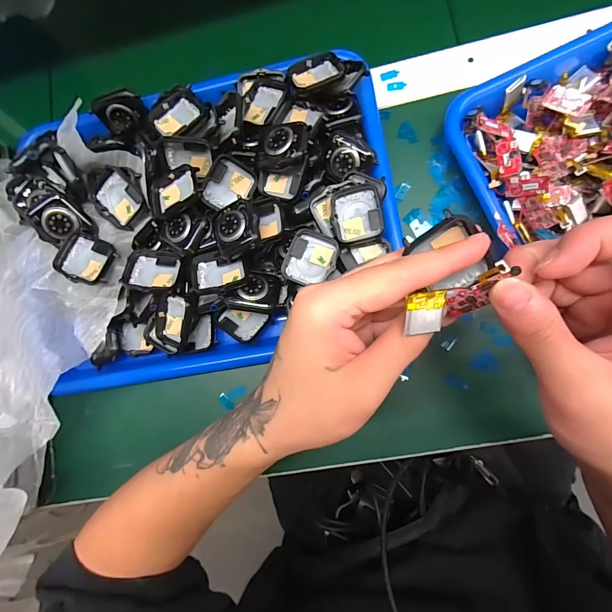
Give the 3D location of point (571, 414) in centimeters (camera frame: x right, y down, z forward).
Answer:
(11.5, 4.7, 14.0)

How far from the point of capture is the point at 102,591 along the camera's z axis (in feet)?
0.759

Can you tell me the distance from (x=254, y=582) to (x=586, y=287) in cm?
39.3

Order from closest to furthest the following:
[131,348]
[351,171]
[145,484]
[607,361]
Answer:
[607,361] < [145,484] < [351,171] < [131,348]

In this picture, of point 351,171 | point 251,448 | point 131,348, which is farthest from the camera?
point 131,348

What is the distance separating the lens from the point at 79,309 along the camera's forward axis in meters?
0.289

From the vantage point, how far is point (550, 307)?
147mm

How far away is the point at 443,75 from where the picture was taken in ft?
0.977

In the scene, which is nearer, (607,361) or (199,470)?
(607,361)

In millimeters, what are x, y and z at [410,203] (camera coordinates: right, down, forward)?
(93, -91, 294)

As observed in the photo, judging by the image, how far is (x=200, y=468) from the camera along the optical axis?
0.654ft

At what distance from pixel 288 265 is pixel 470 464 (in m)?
0.306

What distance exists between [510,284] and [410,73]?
0.252 m

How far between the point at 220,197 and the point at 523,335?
24.1 centimetres

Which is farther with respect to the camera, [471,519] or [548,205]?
[471,519]

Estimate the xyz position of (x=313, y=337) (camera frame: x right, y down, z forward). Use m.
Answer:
(0.004, 0.014, 0.155)

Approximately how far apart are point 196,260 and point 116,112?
0.497 feet

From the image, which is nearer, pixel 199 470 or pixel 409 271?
pixel 409 271

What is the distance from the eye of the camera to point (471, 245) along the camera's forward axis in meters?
0.151

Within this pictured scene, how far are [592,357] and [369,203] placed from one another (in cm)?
17.4

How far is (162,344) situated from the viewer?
0.295m

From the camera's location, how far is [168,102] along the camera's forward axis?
0.287 metres

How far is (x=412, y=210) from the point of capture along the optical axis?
292 mm
